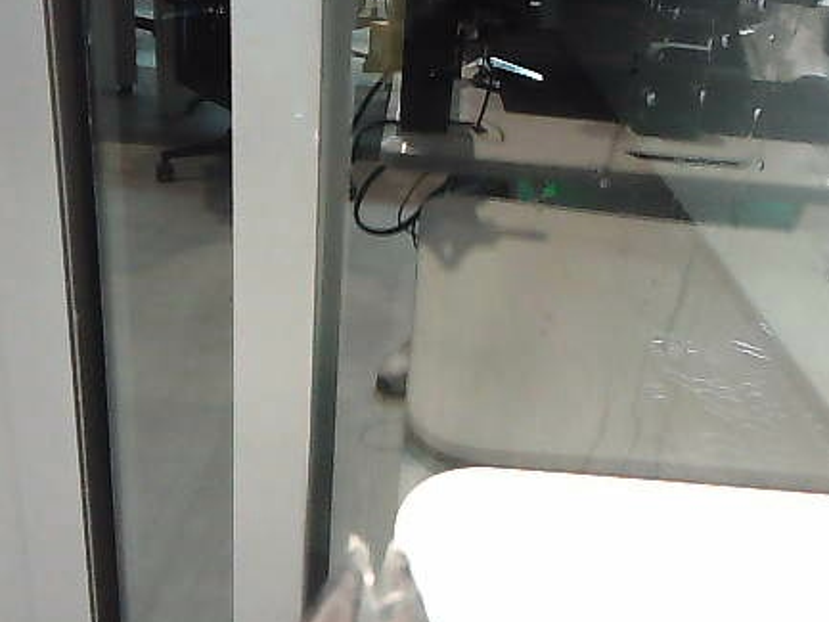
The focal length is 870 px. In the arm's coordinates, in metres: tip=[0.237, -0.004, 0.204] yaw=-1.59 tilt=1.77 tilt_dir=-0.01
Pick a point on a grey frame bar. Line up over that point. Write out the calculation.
Grey frame bar: pixel (284, 215)
Spot straight below the gripper: below the image
Error right in the image ≈ -0.065 m
Error up in the image ≈ 0.276 m
Image right, in the arm's axes = (cos(yaw), sin(yaw)) = (cos(-1.59), sin(-1.59)) = (-0.019, -1.000)
Image up, in the arm's axes = (-sin(yaw), cos(yaw)) = (1.000, -0.019)
Move = error right × image right + error up × image up = -0.065 × (-0.019, -1.000) + 0.276 × (1.000, -0.019) = (0.277, 0.060) m
Target = tip + move = (0.237, -0.004) + (0.277, 0.060) = (0.514, 0.056) m
Distance to move = √(0.277² + 0.060²) = 0.283 m
Lined up to begin with (within 0.02 m)? 0.283 ≥ 0.02, so no
